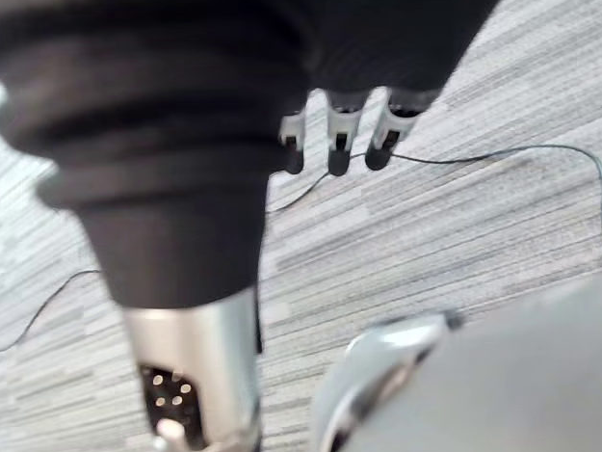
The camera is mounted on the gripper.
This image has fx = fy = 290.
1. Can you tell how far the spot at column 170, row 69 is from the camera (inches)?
1.7 inches.
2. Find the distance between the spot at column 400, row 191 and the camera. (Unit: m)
0.630 metres.
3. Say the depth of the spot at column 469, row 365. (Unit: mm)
213 millimetres.
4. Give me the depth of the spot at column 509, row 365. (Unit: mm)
197 millimetres.
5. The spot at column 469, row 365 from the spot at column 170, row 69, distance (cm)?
25.7 centimetres.
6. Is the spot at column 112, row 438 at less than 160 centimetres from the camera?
Yes.
